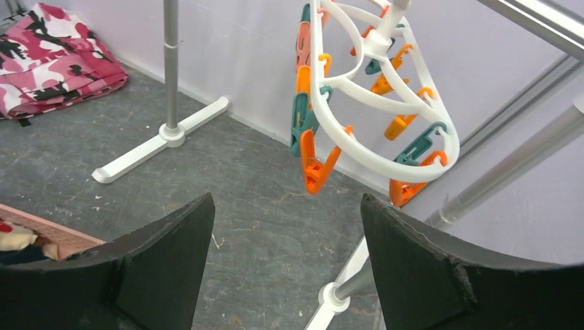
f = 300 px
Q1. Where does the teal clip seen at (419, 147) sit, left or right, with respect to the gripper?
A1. Right

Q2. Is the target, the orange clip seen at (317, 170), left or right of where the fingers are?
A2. Right

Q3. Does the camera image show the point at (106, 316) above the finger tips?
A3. No

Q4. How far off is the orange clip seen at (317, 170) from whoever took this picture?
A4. 24.1 centimeters

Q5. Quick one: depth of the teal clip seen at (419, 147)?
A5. 25.8 centimeters

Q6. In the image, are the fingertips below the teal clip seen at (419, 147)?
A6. Yes

